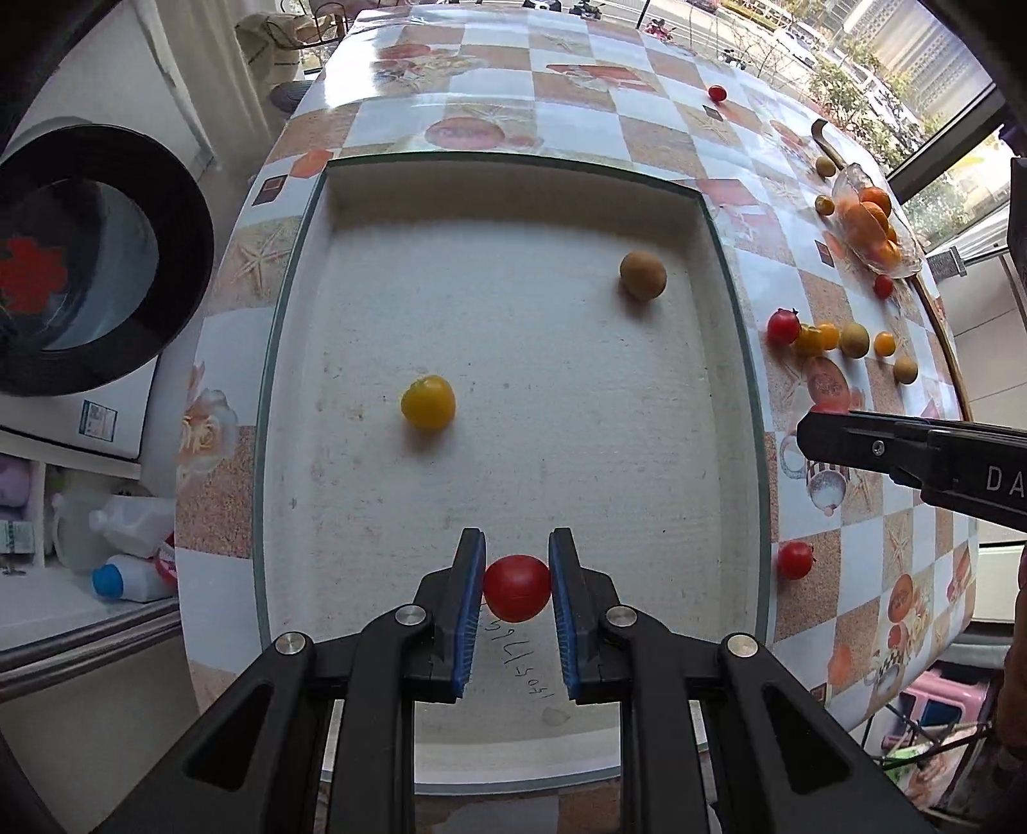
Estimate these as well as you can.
Between the yellow tomato seen at (429, 401) and the shallow white tray seen at (608, 418), which is further from where the shot was taken?
shallow white tray
How wide does the yellow tomato seen at (429, 401) measure in centimeters? Leave out the unit.
2.1
Not the pixel distance, the real one: how far is the shallow white tray seen at (608, 418) from the brown fruit seen at (643, 273) in centimeters? Leave out the unit.
7.6
Which one is more distant from the lens: the brown fruit seen at (643, 273) or the red tomato seen at (515, 586)?
brown fruit
